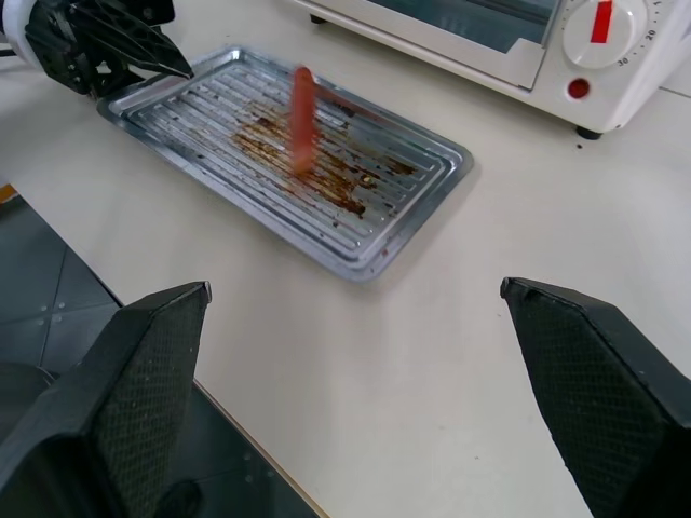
Prompt: Guess how far the surface at [367, 368] is from the lens. Use a full sentence.
Response: The distance between the camera and the surface at [367, 368] comes out to 21.6 cm.

Prompt: Does the tray at [215, 128] appear deeper in the image than the surface at [364, 209]?
Response: yes

Prompt: need distance the surface at [364, 209] to the tray at [215, 128]
Use a full sentence.
Response: Between the surface at [364, 209] and the tray at [215, 128], the distance is 14.0 cm.

Prompt: Work out how far the surface at [456, 133] is from the camera's viewpoint. Use a full sentence.
Response: Measured from the camera, the surface at [456, 133] is 33.0 cm away.

Prompt: How far back from the lens is the surface at [462, 255]? Tell me briefly.
Response: The surface at [462, 255] sits 25.3 cm from the camera.

Prompt: Tell me how far into the scene the surface at [69, 101] sits, measured from the camera. Use a full sentence.
Response: In this image, the depth of the surface at [69, 101] is roughly 36.9 cm.

Prompt: Say the depth of the surface at [355, 381]. Use a full sentence.
Response: From the lens, the surface at [355, 381] is about 21.2 cm away.

Prompt: Distance of the surface at [346, 269] from the lens? Use a full sentence.
Response: Looking through the camera, the surface at [346, 269] is about 24.9 cm away.

